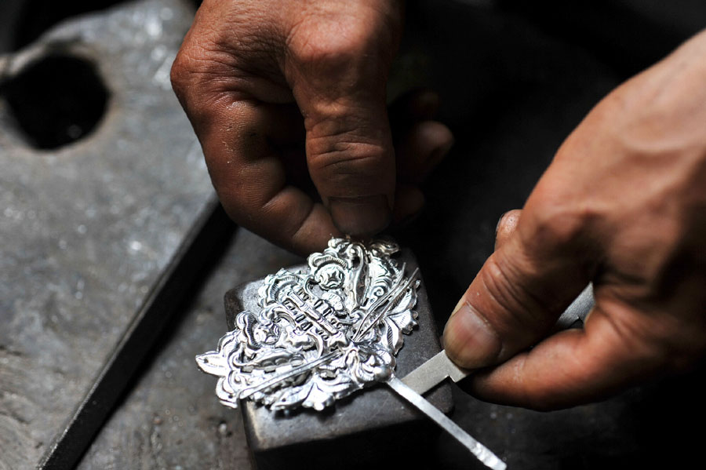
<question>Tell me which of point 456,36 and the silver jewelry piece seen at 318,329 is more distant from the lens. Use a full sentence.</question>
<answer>Between the silver jewelry piece seen at 318,329 and point 456,36, the one that lies farther from the camera is point 456,36.</answer>
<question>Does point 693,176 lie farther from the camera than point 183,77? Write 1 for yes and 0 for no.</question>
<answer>0</answer>
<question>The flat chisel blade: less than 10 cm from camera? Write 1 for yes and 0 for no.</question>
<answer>0</answer>
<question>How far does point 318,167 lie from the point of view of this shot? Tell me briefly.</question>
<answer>Along the camera's viewing axis, point 318,167 is 25.1 cm out.</answer>
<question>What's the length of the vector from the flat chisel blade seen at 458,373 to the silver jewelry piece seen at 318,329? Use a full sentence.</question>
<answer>The distance from the flat chisel blade seen at 458,373 to the silver jewelry piece seen at 318,329 is 3.8 cm.</answer>
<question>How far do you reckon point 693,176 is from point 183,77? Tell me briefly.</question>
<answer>The Euclidean distance from point 693,176 to point 183,77 measures 14.2 cm.</answer>
